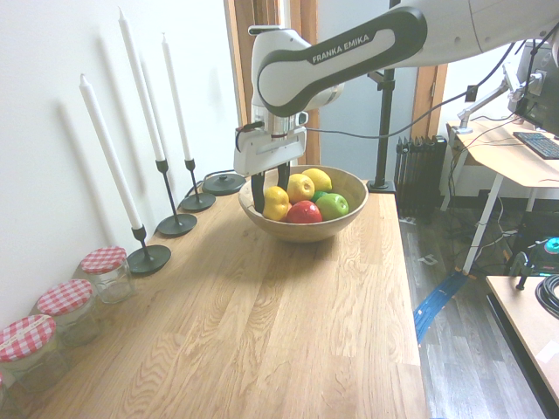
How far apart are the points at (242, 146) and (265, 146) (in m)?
0.058
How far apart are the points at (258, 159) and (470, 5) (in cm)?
40.0
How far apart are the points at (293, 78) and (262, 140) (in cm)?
17.6
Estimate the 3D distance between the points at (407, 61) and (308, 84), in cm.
13.5
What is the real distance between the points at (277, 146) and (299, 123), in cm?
6.5
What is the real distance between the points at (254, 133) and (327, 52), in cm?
22.8
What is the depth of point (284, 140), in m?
0.723
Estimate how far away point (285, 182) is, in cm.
78.0
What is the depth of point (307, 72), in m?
0.496
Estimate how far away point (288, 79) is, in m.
0.507
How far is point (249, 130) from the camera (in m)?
0.653
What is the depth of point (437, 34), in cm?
43.4
